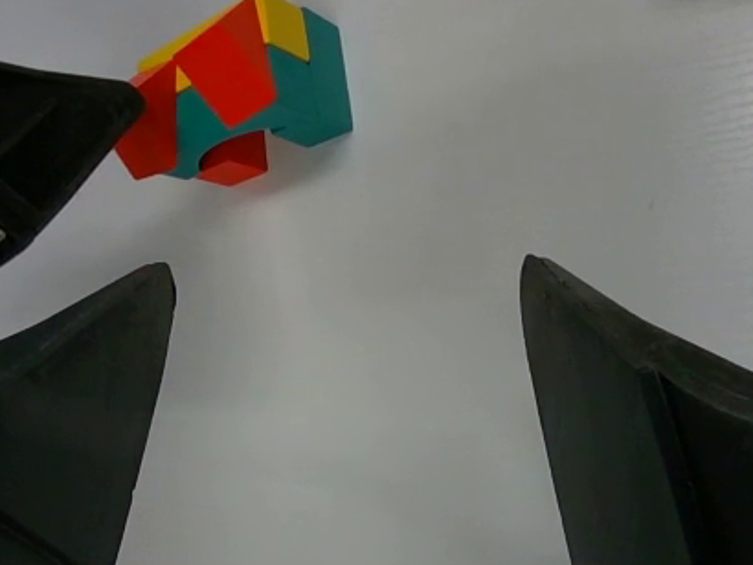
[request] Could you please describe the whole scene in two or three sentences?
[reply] A cluster of red, yellow and teal blocks sits on a pale, whitish surface towards the upper left. Dark gripper fingers reach in from the left and right edges, and another dark, pointed object comes in from the left beside the blocks. Most of the surface is empty.
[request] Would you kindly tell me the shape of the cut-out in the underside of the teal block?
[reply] A curved arch
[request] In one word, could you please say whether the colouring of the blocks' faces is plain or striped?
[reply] Plain
[request] how much left or right till im lined up with the wood block tower at (239, 90)
[reply] Left: 1.7 inches
